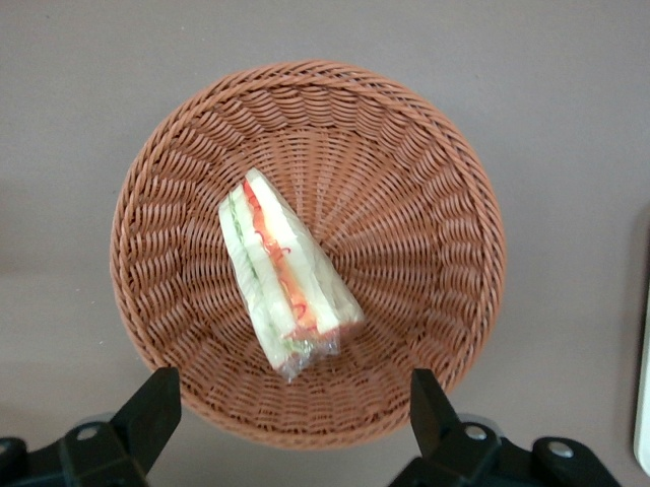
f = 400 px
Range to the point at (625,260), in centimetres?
The camera is 34.0 cm from the point at (625,260).
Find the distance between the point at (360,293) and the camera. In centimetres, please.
About 33.4 cm.
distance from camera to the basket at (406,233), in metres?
0.326 m.
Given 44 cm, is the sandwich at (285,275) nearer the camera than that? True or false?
True
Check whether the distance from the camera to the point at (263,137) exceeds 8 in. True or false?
True
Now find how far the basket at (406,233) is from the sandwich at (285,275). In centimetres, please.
It's about 12.6 cm.
